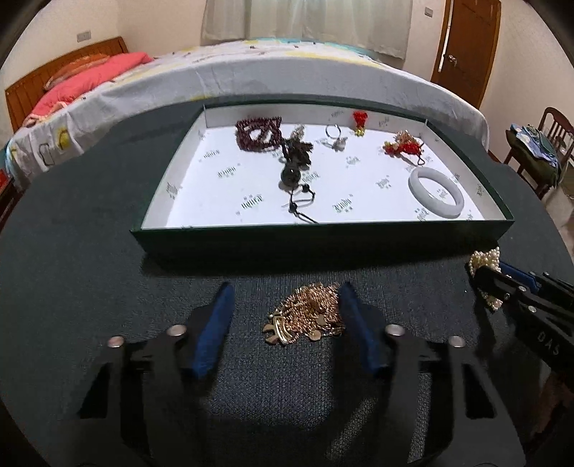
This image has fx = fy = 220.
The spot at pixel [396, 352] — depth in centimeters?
approx. 6.2cm
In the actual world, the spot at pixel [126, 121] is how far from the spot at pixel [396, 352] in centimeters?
approx. 56.6cm
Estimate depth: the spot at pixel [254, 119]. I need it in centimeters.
approx. 24.7cm
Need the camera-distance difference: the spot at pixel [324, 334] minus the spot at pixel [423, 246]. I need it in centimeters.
approx. -3.0cm
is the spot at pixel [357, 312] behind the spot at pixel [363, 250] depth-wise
no
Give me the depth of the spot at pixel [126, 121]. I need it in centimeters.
approx. 34.8cm
